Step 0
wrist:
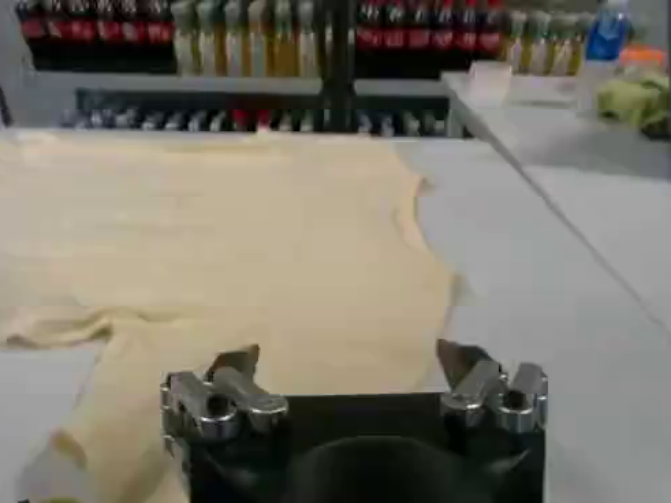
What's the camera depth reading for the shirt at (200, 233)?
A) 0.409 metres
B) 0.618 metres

A) 0.409 metres

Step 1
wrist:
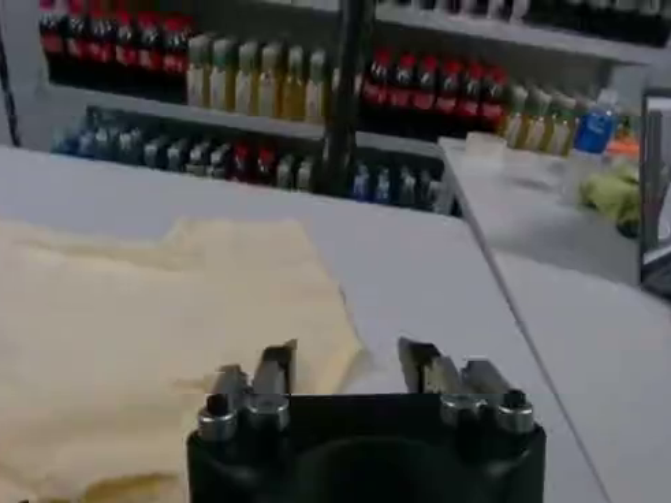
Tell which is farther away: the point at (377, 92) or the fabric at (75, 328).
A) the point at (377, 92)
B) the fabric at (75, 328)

A) the point at (377, 92)

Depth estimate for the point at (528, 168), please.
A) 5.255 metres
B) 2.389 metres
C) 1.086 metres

C) 1.086 metres

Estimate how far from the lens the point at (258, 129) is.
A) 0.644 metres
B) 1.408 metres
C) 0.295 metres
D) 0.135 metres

B) 1.408 metres

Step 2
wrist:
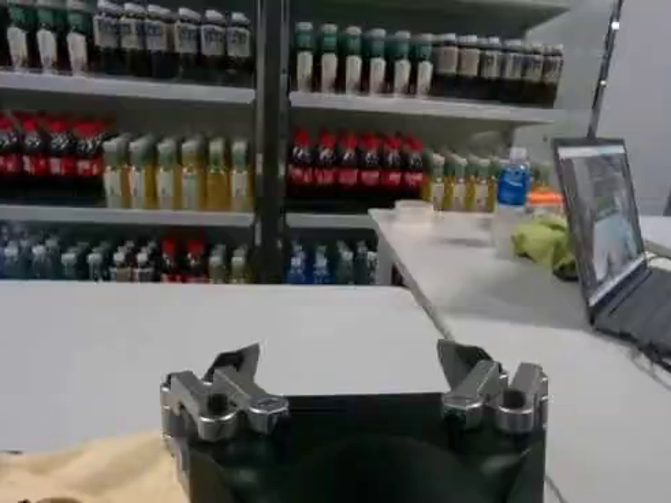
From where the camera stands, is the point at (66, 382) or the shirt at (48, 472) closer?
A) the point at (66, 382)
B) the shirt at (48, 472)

B) the shirt at (48, 472)

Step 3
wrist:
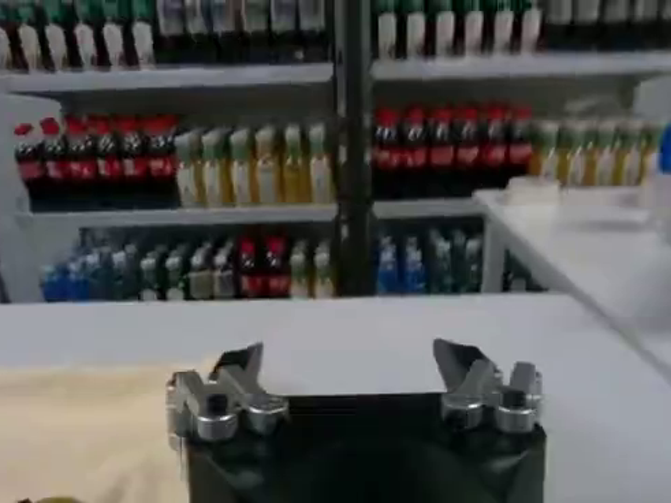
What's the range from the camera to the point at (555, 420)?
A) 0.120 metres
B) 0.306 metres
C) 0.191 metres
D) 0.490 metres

B) 0.306 metres

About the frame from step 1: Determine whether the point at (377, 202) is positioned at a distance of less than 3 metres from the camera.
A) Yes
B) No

A) Yes

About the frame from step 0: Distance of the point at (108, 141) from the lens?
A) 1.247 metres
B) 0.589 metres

B) 0.589 metres

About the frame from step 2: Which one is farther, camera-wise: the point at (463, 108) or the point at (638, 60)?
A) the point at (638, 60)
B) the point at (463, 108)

A) the point at (638, 60)

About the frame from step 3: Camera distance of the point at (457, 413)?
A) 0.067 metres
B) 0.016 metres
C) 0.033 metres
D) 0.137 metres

D) 0.137 metres

